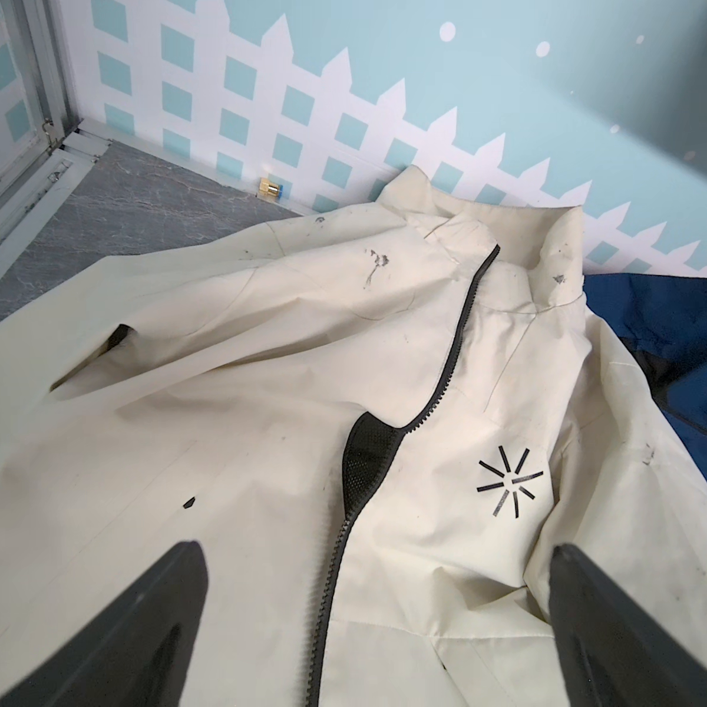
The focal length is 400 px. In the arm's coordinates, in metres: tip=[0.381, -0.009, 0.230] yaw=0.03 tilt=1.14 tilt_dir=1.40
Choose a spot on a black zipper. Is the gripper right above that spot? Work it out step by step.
Black zipper: pixel (446, 365)
Spot straight below the gripper: (249, 617)
Offset right in the image ≈ 0.102 m
Offset up in the image ≈ 0.143 m
Image right, in the arm's axes = (cos(yaw), sin(yaw)) = (cos(0.03), sin(0.03)) = (1.000, 0.030)
Image up, in the arm's axes = (-sin(yaw), cos(yaw)) = (-0.030, 1.000)
Move = offset right × image right + offset up × image up = 0.102 × (1.000, 0.030) + 0.143 × (-0.030, 1.000) = (0.098, 0.146) m
Goal = tip + move = (0.381, -0.009) + (0.098, 0.146) = (0.479, 0.137) m
Distance to move = √(0.098² + 0.146²) = 0.176 m
Lined up (within 0.02 m)? 0.176 ≥ 0.02, so no
